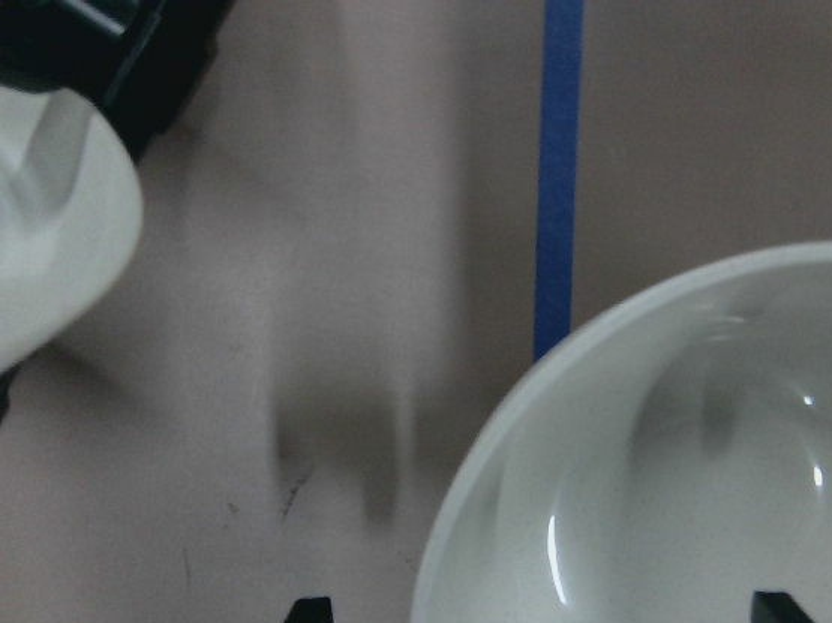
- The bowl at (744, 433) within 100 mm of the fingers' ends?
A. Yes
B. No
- A
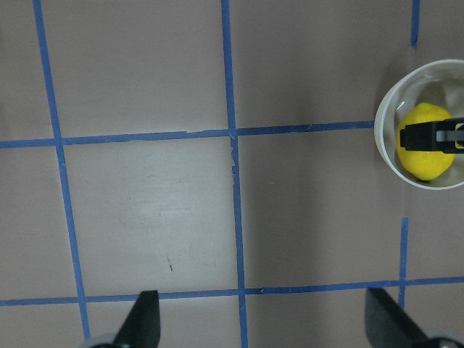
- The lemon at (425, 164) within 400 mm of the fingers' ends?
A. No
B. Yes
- B
